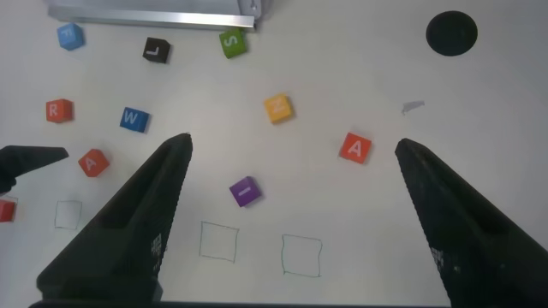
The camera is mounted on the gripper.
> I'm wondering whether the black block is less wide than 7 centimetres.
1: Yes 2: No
1: Yes
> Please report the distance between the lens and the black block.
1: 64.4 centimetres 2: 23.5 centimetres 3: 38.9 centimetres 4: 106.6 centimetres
3: 38.9 centimetres
